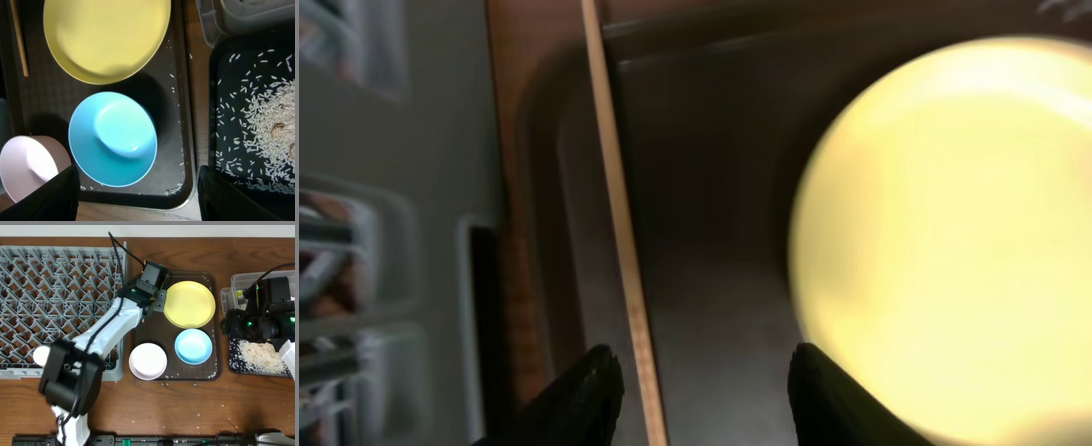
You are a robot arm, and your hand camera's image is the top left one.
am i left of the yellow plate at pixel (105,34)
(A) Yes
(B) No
B
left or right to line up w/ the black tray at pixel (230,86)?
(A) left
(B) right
B
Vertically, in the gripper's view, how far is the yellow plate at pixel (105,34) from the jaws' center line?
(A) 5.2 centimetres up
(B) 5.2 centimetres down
A
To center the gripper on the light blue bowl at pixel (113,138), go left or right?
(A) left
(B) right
A
